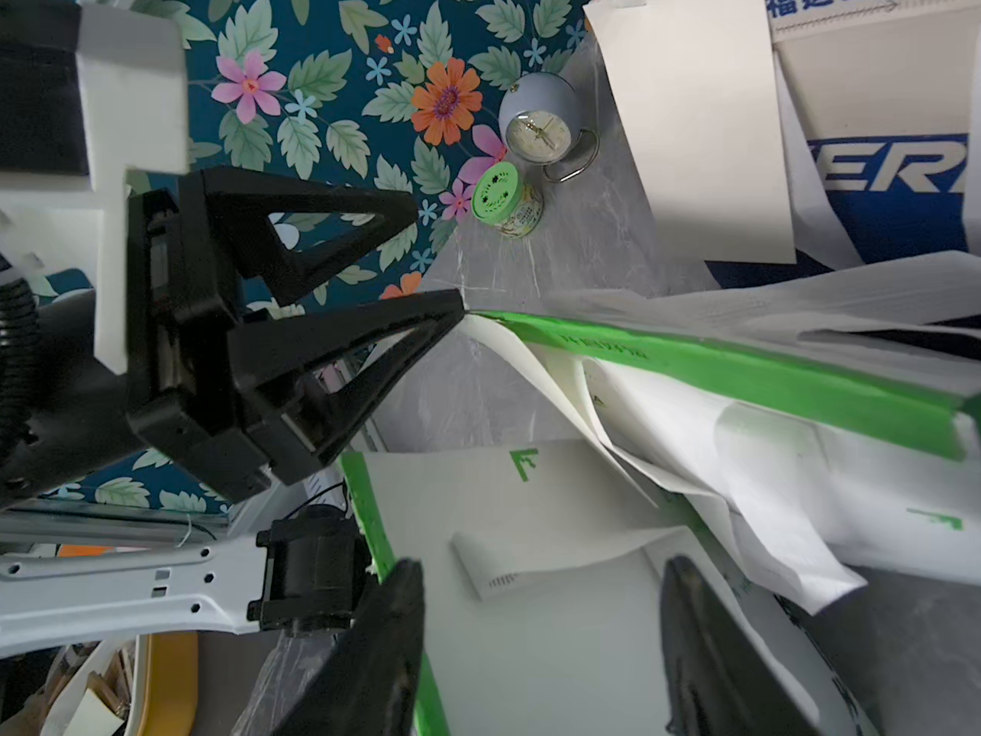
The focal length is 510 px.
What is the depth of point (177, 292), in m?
0.167
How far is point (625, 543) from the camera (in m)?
0.240
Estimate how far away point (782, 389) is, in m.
0.138
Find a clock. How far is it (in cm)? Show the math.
Location: (546, 135)
Opposite edges: (511, 87), (586, 167)
Apparent span = √((586 − 511)² + (167 − 87)²) = 110 px
Real span ≈ 11.3 cm
Depth = focal length × real span / apparent span = 510 × 11.3 / 110 = 52.4 cm
